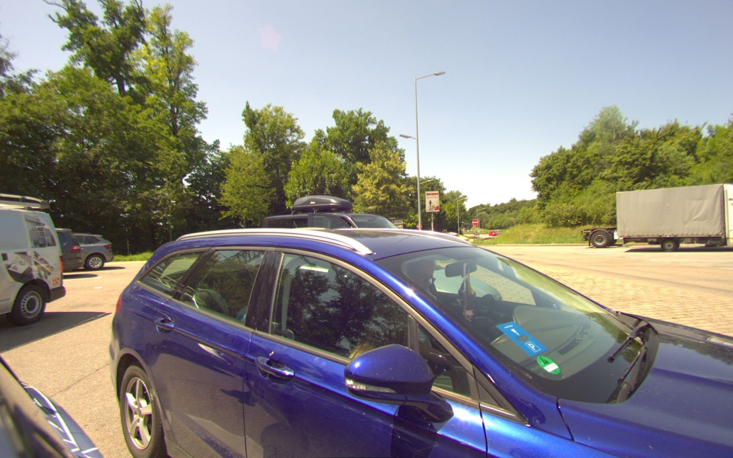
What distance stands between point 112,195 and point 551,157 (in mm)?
46409

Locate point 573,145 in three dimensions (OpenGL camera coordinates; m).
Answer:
(27.57, 10.43, -49.45)

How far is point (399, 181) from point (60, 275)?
19.4 m

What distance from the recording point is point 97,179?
2615 cm

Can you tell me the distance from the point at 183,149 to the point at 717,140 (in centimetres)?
5036

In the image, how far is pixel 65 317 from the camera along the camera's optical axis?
6917mm

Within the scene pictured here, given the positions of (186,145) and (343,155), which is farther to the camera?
(343,155)

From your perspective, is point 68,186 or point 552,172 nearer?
point 68,186

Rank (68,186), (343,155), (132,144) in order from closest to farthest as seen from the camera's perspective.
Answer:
(68,186)
(132,144)
(343,155)

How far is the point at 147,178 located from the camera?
26860 millimetres

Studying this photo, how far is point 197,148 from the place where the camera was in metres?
37.3

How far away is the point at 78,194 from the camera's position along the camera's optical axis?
954 inches

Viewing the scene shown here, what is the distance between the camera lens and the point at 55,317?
6935 millimetres

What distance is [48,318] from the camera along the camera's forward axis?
6874 mm

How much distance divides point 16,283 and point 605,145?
52629 millimetres

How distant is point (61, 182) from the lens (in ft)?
81.6

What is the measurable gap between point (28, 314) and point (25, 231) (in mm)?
1345

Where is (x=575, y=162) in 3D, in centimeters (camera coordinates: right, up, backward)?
(2556, 755, -4524)

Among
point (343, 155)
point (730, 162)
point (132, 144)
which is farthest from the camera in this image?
point (343, 155)

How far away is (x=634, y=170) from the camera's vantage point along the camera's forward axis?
3519 cm

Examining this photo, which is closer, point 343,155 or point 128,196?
point 128,196

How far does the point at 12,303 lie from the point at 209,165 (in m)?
36.0

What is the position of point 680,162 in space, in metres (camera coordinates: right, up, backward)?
(29.96, 5.98, -35.72)
